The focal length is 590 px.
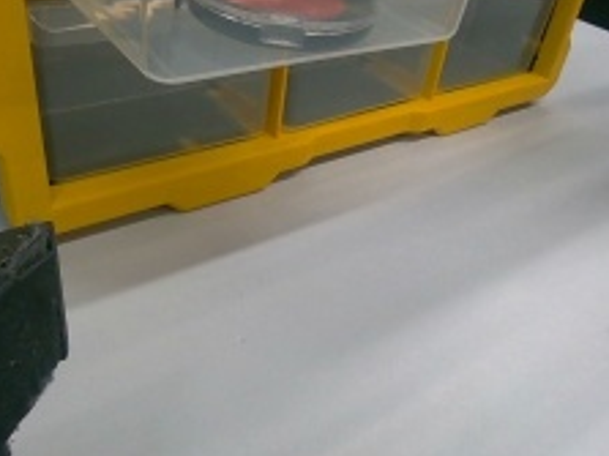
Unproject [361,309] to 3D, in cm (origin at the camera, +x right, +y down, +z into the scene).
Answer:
(2.5, 3.5, 25.9)

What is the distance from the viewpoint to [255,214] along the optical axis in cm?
30.2

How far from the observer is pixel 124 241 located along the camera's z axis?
0.274 m

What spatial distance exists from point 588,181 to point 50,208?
0.311 m

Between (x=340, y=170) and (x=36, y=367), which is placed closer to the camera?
(x=36, y=367)

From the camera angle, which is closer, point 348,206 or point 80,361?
point 80,361

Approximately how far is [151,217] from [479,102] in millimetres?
234

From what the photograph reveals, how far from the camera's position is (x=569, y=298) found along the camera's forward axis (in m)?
0.281

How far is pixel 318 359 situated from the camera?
0.771ft

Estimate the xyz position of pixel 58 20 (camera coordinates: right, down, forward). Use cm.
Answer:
(-9.0, -7.6, 21.3)

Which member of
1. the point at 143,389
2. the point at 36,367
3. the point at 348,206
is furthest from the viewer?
the point at 348,206

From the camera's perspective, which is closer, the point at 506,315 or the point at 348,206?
the point at 506,315

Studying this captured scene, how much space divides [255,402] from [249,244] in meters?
0.088

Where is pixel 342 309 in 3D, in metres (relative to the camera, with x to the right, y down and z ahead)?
(0.016, 0.035, 0.257)

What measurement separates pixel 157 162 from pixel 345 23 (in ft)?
0.449

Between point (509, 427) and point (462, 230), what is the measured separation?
0.384 feet

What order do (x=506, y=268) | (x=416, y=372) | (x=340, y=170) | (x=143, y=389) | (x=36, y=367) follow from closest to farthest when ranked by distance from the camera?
1. (x=36, y=367)
2. (x=143, y=389)
3. (x=416, y=372)
4. (x=506, y=268)
5. (x=340, y=170)

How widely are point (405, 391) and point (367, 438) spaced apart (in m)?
0.027

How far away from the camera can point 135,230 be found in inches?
11.03

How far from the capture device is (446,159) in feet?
1.212

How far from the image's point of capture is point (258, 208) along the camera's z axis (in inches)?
12.06

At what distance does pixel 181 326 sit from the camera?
0.783 feet

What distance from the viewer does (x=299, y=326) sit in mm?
247
